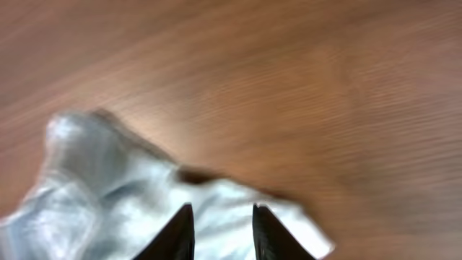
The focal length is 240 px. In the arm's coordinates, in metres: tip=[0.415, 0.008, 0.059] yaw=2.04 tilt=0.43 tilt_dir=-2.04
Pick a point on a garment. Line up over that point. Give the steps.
Garment: pixel (108, 180)
Spot straight below the gripper: (255, 172)
Gap right in the picture ≈ -0.127 m
Gap up in the picture ≈ -0.018 m
Picture right, in the arm's axes = (cos(yaw), sin(yaw)) = (cos(2.04), sin(2.04)) = (-0.452, 0.892)
Picture up, in the arm's axes = (-sin(yaw), cos(yaw)) = (-0.892, -0.452)
Move = gap right × picture right + gap up × picture up = -0.127 × (-0.452, 0.892) + (-0.018) × (-0.892, -0.452) = (0.073, -0.105) m
Goal = tip + move = (0.415, 0.008) + (0.073, -0.105) = (0.488, -0.097) m
Length of the move = √(0.073² + (-0.105)²) = 0.128 m
Lined up to begin with (within 0.02 m)? 0.128 ≥ 0.02, so no
